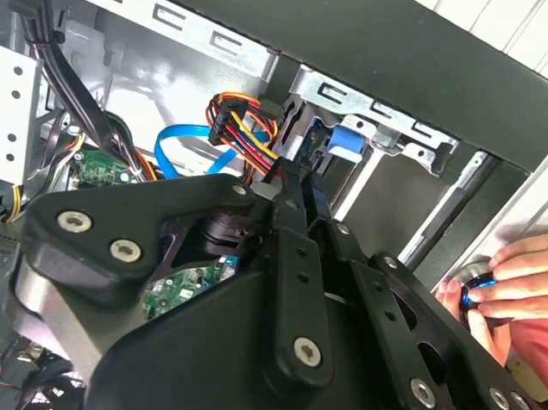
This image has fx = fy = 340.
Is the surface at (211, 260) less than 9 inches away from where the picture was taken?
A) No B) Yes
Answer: B
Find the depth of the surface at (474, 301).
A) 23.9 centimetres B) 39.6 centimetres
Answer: B
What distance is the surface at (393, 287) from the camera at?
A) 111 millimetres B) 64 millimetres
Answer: A
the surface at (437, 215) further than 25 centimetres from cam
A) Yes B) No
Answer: B
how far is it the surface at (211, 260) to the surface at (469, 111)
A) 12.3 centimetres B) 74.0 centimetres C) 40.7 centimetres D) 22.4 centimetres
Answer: A
